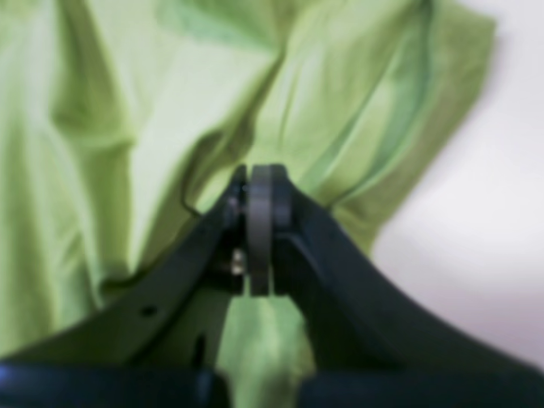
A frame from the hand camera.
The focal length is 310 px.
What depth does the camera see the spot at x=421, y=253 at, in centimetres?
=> 14
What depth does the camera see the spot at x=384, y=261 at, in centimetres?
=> 14
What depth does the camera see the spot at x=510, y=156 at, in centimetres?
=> 14
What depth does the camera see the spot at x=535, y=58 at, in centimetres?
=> 15
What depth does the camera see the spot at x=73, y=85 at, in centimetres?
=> 18
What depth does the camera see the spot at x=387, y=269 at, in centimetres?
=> 14
